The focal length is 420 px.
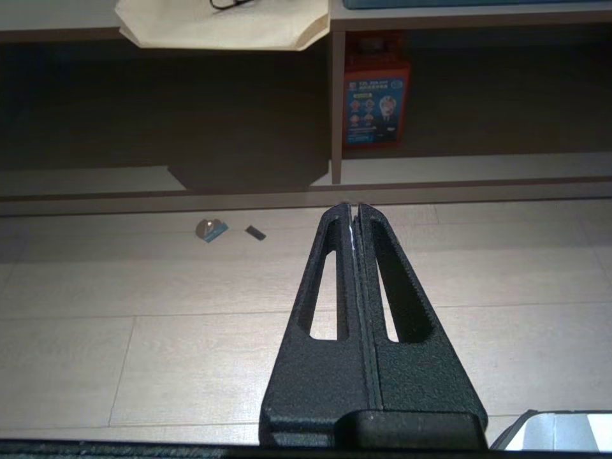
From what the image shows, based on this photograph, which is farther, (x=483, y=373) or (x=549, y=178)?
(x=549, y=178)

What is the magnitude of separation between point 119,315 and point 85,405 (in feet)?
0.538

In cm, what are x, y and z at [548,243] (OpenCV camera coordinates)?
(50.6, 2.8, 84.4)

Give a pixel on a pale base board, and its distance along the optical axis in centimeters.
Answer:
[512,167], 87.2 centimeters

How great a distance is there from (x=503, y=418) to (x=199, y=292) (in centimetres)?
58.1

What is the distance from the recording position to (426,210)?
0.905m

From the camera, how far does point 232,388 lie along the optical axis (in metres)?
0.706

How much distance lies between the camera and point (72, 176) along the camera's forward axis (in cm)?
90.6

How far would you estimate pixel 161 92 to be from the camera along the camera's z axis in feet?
3.453

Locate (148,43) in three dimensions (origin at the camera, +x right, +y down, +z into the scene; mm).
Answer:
(-206, -245, 551)

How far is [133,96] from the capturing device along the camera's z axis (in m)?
1.051

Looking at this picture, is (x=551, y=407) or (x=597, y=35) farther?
(x=597, y=35)

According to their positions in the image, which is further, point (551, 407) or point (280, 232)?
point (280, 232)

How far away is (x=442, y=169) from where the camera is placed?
87.7cm

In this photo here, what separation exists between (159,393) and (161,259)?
269mm

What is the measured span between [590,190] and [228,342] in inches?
32.25

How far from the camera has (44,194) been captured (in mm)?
881

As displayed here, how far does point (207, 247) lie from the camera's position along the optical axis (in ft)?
2.866
